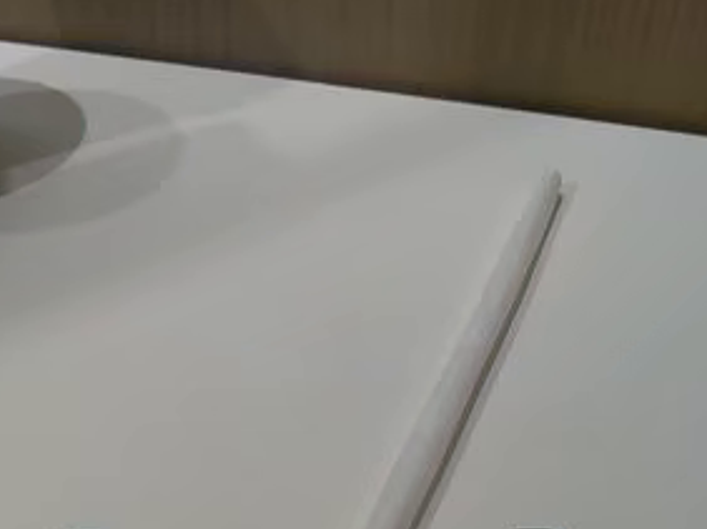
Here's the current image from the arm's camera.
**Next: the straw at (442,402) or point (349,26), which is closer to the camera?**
The straw at (442,402).

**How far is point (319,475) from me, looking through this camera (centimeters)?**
21.3 cm.

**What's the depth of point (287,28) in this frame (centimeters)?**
38.0 cm.

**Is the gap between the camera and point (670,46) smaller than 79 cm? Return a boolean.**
True

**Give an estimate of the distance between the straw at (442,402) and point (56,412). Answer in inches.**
3.5 in.

